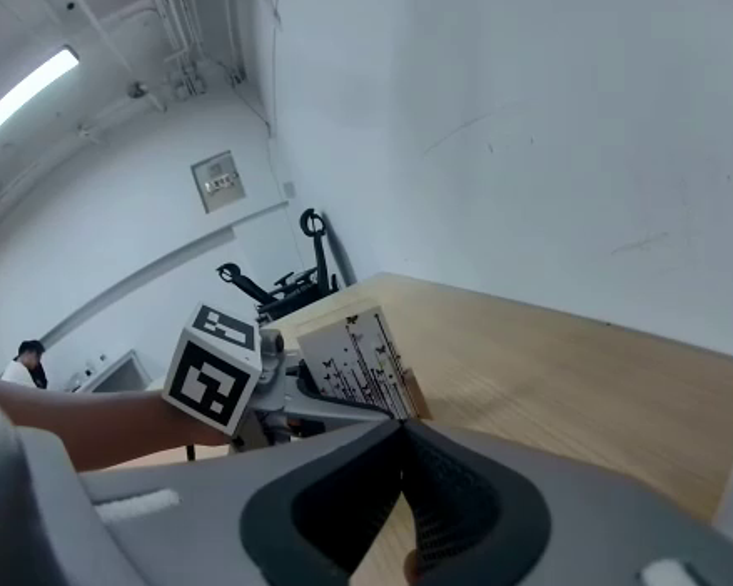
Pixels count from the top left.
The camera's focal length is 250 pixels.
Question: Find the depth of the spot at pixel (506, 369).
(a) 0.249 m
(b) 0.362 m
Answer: a

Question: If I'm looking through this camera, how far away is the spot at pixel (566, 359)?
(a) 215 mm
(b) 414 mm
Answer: a

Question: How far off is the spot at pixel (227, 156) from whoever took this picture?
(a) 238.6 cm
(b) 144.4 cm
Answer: a

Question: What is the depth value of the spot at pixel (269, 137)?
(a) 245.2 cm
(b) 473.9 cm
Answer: a

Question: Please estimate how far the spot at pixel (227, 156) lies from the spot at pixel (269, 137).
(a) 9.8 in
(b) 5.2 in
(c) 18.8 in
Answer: c

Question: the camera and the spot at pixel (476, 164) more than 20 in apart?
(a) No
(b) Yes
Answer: a

